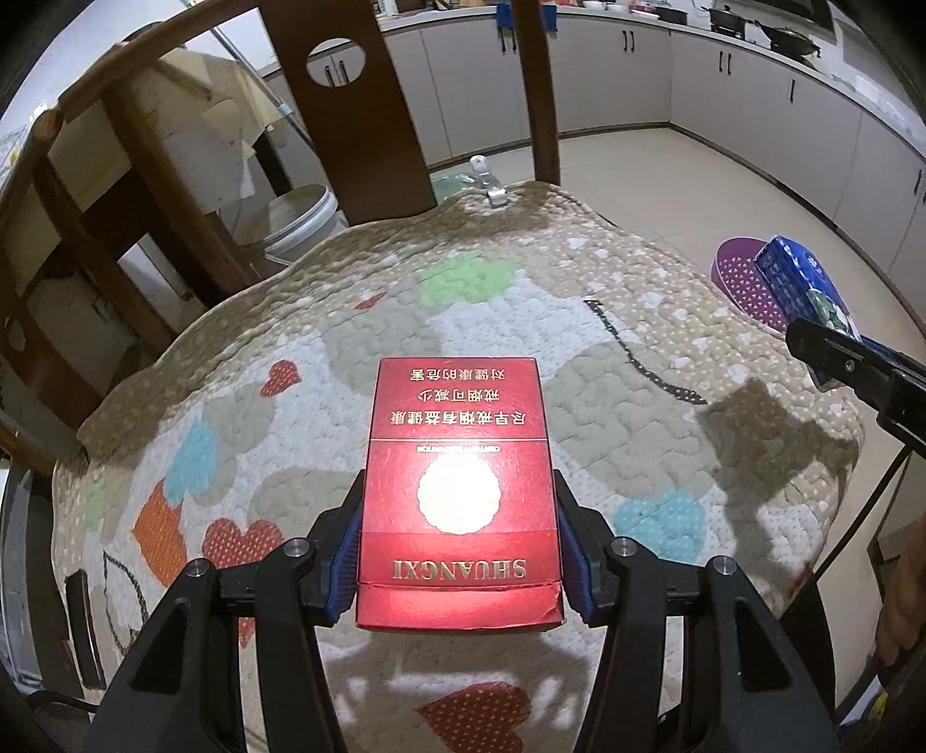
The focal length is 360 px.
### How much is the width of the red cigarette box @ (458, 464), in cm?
roughly 5.2 centimeters

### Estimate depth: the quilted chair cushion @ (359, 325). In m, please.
That's 0.303 meters.

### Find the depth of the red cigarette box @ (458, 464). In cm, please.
Roughly 9.7 centimeters from the viewpoint.

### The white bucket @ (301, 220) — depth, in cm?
Close to 69.7 centimeters.

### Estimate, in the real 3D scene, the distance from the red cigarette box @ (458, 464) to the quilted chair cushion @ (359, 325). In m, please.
I get 0.236 meters.

